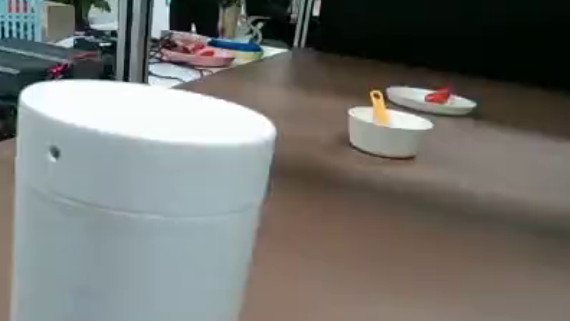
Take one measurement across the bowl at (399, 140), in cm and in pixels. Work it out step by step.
True size ≈ 9.9 cm
Opposite edges: (349, 125), (421, 139)
Size in pixels = √((421 − 349)² + (139 − 125)²) = 73 px
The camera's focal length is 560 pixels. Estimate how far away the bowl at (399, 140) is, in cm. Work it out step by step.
Depth = focal length × true size ÷ size in pixels = 560 × 9.9 ÷ 73 = 75.9 cm
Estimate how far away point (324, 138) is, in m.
0.828
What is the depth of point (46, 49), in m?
0.962
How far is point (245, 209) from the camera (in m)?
0.124
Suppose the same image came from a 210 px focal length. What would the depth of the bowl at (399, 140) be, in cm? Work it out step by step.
Depth = focal length × true size ÷ size in pixels = 210 × 9.9 ÷ 73 = 28.5 cm
